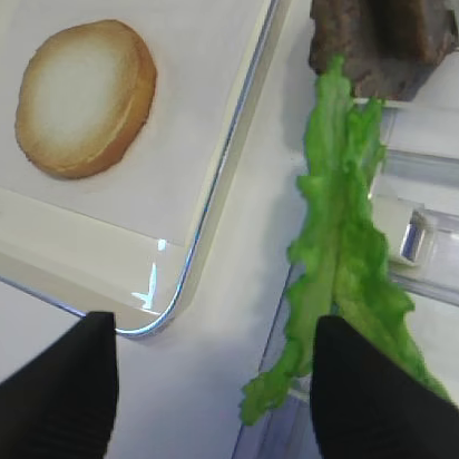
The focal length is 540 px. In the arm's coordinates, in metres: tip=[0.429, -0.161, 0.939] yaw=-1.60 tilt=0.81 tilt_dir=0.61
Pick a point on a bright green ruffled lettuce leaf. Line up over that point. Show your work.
Bright green ruffled lettuce leaf: pixel (339, 247)
Going straight down, the gripper lands at: (285, 346)
Error right in the picture ≈ 0.016 m
Error up in the picture ≈ 0.026 m
Picture right, in the arm's axes = (cos(yaw), sin(yaw)) = (cos(-1.60), sin(-1.60)) = (-0.029, -1.000)
Picture up, in the arm's axes = (-sin(yaw), cos(yaw)) = (1.000, -0.029)
Move = error right × picture right + error up × picture up = 0.016 × (-0.029, -1.000) + 0.026 × (1.000, -0.029) = (0.026, -0.017) m
New position = tip + move = (0.429, -0.161) + (0.026, -0.017) = (0.455, -0.178) m
Distance to move = √(0.026² + (-0.017)²) = 0.031 m
Lined up before moving (within 0.02 m)? 0.031 ≥ 0.02, so no
